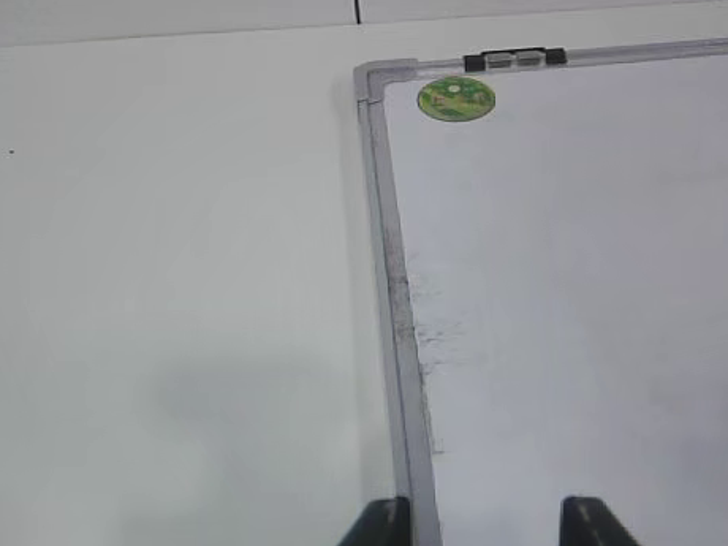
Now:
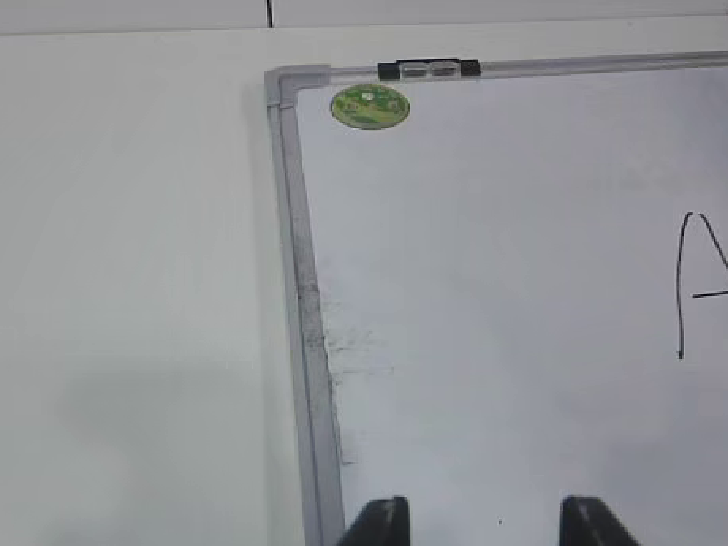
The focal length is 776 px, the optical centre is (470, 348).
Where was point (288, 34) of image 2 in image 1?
[376, 29]
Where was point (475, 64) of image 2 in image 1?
[561, 52]
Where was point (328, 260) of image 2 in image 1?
[417, 252]
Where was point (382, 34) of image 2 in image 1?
[467, 25]
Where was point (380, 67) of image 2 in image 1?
[466, 59]
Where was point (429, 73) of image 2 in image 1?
[514, 63]
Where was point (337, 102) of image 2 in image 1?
[424, 95]
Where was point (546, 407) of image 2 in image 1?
[637, 400]
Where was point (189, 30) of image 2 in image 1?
[281, 29]
